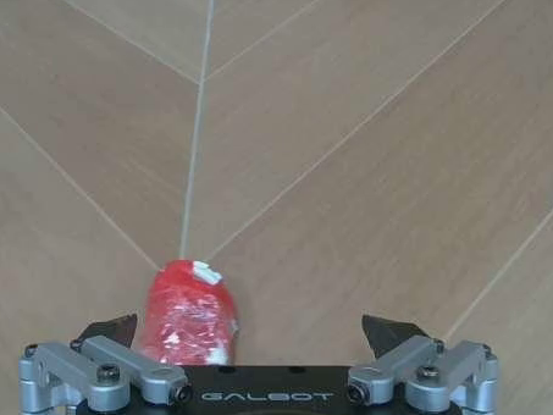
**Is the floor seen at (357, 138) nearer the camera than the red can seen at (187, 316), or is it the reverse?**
I'd say the red can.

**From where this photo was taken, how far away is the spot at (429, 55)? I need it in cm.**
Looks like 42.3 centimetres.

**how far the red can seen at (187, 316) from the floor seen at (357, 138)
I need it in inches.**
7.7 inches or so.

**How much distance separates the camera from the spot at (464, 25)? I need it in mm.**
444 millimetres.

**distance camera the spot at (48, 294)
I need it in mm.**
About 311 millimetres from the camera.

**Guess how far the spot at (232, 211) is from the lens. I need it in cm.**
34.2 centimetres.

